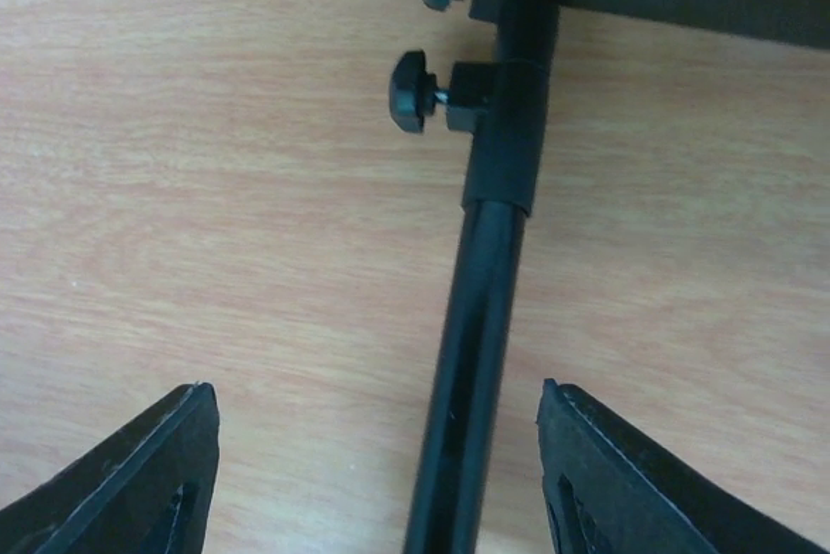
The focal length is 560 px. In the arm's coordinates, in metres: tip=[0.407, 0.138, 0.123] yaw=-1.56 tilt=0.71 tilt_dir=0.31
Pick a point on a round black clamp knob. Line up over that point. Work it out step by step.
Round black clamp knob: pixel (414, 87)
Going straight down, the gripper lands at: (428, 390)
Gap right in the image ~ -0.004 m
Gap up in the image ~ 0.088 m
Image right, in the arm's axes = (cos(yaw), sin(yaw)) = (cos(-1.56), sin(-1.56)) = (0.011, -1.000)
Image up, in the arm's axes = (-sin(yaw), cos(yaw)) = (1.000, 0.011)
Move = gap right * image right + gap up * image up = -0.004 * (0.011, -1.000) + 0.088 * (1.000, 0.011) = (0.088, 0.005) m
Goal = tip + move = (0.407, 0.138) + (0.088, 0.005) = (0.495, 0.143) m
Length of the move = sqrt(0.088**2 + 0.005**2) = 0.088 m
Already lined up (within 0.02 m)? 0.088 >= 0.02, so no
